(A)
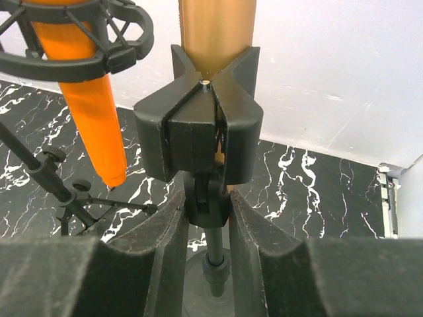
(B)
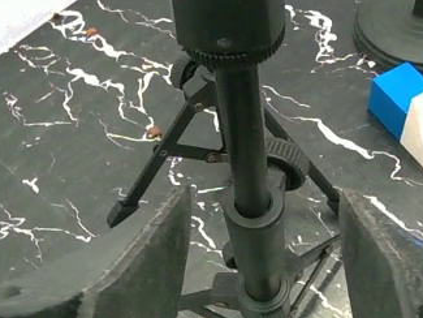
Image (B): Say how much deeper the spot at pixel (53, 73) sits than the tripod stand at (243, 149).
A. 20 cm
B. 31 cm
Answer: B
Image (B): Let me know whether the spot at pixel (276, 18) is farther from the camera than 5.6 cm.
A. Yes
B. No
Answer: A
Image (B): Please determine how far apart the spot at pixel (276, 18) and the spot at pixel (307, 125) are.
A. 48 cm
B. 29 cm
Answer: B
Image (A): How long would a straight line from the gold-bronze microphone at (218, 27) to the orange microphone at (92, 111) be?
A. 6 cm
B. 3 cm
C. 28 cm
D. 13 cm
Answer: D
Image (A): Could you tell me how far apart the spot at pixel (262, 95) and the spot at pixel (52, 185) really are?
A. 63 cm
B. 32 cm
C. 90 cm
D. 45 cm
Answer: B
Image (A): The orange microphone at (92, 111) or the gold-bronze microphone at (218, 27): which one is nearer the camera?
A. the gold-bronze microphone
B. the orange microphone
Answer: A
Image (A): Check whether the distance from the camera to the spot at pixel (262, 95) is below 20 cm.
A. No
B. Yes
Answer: A
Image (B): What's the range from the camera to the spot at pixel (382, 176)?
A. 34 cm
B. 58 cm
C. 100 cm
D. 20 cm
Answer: A
